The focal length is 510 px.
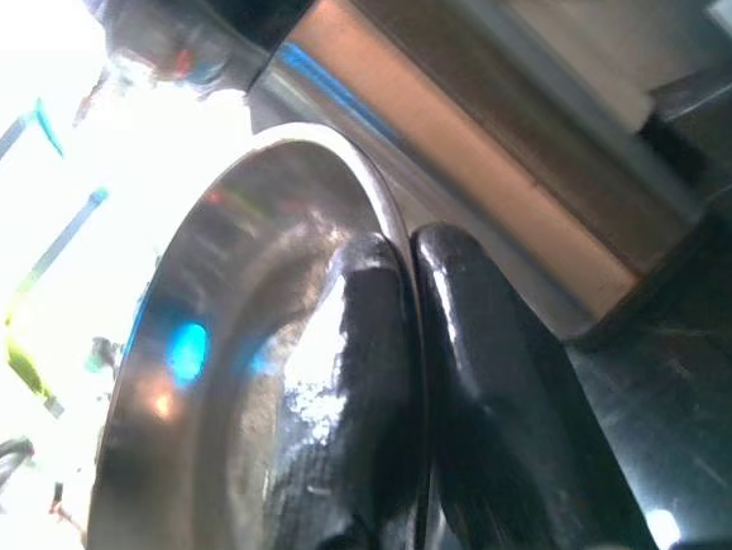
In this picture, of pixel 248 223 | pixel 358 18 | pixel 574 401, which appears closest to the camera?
pixel 574 401

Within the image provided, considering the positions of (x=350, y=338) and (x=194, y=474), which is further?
(x=194, y=474)

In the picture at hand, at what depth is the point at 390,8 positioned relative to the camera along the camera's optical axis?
241mm

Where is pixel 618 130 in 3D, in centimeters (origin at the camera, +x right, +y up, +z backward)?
(12.4, 7.1, -24.3)

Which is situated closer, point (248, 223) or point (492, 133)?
point (248, 223)

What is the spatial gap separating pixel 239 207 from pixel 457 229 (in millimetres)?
116

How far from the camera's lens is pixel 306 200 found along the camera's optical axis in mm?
162

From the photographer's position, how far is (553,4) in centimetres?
28.2

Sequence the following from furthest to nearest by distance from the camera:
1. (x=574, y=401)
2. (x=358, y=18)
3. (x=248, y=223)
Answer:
(x=358, y=18), (x=248, y=223), (x=574, y=401)

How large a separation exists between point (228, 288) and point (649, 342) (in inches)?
7.56

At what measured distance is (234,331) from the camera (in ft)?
0.664

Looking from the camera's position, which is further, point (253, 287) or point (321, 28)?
point (321, 28)

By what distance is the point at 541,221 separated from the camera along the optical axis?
249 millimetres

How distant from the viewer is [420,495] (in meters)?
0.069

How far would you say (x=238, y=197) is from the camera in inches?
7.13

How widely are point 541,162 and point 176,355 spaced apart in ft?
0.622

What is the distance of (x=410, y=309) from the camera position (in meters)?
0.074

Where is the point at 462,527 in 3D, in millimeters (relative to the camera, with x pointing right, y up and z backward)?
(12, -33, -66)

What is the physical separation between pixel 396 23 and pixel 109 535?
249 millimetres

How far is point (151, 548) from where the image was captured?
0.611 ft

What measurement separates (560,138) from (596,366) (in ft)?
0.375

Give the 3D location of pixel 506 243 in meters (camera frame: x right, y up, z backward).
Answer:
(0.071, 0.016, -0.255)

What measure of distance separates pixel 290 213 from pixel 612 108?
176 millimetres
